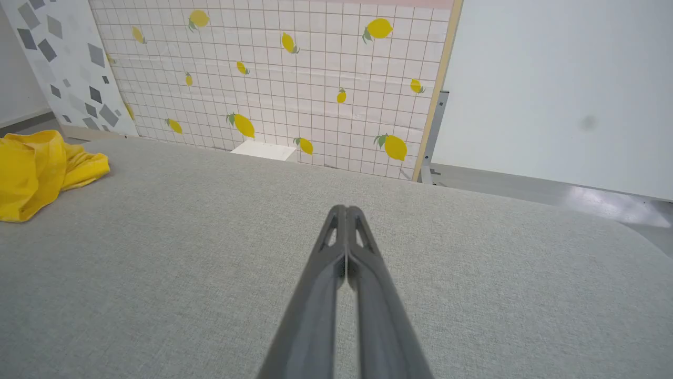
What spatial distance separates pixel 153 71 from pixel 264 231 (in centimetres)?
106.7

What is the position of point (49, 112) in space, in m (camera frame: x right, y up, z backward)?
(-1.741, 0.461, -1.483)

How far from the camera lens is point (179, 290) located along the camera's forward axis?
0.239 metres

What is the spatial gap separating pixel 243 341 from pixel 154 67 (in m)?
1.165

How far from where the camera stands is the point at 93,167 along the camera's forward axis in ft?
1.245

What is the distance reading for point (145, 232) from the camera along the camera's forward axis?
0.296 meters

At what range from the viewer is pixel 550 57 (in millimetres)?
815

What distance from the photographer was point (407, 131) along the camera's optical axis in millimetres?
873

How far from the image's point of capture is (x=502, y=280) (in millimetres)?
261

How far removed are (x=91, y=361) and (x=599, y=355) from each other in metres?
0.406

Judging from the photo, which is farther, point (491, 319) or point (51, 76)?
point (51, 76)

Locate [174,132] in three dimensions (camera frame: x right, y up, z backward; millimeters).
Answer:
(-715, 246, -1140)

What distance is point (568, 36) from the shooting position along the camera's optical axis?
77.3cm

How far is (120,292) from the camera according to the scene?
0.770ft

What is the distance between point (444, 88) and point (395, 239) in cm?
83.3

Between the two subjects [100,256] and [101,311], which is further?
[100,256]

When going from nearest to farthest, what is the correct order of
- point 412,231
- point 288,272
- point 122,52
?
point 288,272 < point 412,231 < point 122,52

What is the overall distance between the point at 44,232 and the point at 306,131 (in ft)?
2.519

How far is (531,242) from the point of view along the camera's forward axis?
0.316 m

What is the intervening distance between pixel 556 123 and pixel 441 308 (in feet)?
3.399

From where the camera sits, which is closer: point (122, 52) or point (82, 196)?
point (82, 196)

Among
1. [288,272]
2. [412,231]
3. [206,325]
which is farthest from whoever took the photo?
[412,231]

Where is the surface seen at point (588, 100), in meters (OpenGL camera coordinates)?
(0.863, 0.300, -0.849)
